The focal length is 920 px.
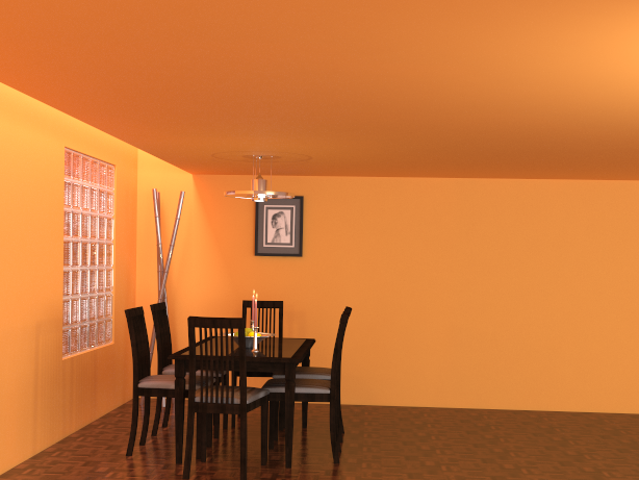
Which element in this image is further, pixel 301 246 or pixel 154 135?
pixel 301 246

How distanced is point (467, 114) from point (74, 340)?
9.68 ft

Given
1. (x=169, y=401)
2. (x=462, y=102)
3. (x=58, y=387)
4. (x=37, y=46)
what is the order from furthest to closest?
1. (x=169, y=401)
2. (x=58, y=387)
3. (x=462, y=102)
4. (x=37, y=46)

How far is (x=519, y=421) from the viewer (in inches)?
250

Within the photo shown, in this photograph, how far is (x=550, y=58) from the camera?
2862mm

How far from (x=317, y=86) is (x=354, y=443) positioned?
8.93ft

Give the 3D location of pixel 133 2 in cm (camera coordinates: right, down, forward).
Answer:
(-46, -59, 231)

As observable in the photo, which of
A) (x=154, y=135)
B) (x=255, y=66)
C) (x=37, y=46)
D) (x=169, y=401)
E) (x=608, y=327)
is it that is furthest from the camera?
(x=608, y=327)

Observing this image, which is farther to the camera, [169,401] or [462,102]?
[169,401]

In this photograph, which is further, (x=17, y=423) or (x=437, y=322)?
(x=437, y=322)

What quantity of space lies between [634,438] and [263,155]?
9.59ft

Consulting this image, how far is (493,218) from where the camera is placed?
6.89 meters

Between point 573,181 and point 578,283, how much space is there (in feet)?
2.46

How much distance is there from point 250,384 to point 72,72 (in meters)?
4.13

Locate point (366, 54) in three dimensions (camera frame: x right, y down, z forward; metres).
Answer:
(0.14, -0.56, 2.85)

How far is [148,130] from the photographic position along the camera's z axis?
4632 mm

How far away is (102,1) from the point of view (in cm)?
231

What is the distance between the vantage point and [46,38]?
2701 millimetres

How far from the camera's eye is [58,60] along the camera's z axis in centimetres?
301

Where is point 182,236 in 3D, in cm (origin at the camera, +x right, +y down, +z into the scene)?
(-104, -2, 701)

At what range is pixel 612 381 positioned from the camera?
22.3 ft

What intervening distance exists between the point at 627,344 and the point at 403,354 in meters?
1.64

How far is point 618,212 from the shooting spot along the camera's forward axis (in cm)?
683
